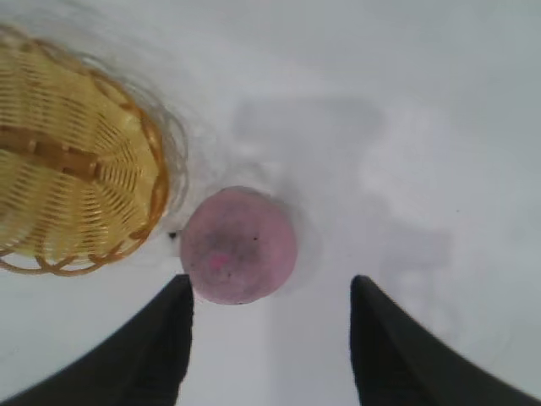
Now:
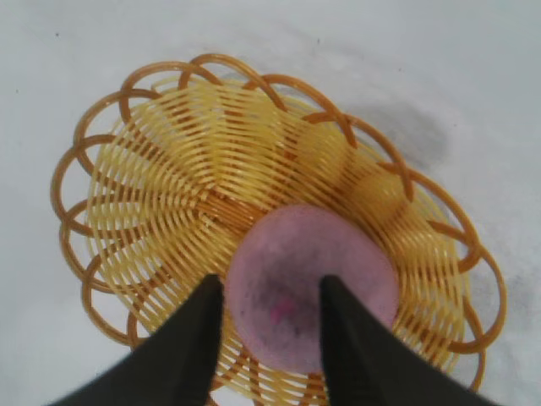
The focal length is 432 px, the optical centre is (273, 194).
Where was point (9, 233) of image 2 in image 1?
out of view
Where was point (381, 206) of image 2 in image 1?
[93, 102]
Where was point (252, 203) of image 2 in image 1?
[22, 126]
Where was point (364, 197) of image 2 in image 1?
[82, 99]
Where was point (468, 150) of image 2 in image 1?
[166, 58]
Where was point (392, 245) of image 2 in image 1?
[112, 130]
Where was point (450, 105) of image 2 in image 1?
[147, 29]
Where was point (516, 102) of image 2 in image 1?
[190, 19]
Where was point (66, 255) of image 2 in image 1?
out of view
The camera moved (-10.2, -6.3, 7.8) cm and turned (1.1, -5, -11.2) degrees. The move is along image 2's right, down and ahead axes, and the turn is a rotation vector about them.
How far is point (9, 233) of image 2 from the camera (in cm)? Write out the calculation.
In image 1: out of view, so can't triangulate
Depth ≈ 23.1 cm
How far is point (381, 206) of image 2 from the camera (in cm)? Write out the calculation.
In image 1: (93, 102)
Lens distortion: small
With the camera's turn undone = (93, 102) rotated by (-1.1, 5, 11.2) degrees = (156, 85)
Disparity in x = 156 - 381 = -225 px
Pixels from centre = 156 - 273 = -117 px
Depth = (focal length · move right - pixels from centre · move ahead) / disparity = (432 · (-10.2) - (-117) · 7.8) / (-225) = (-4406.4 - (-912.6)) / (-225) = -3493.8 / (-225) = 15.5 cm
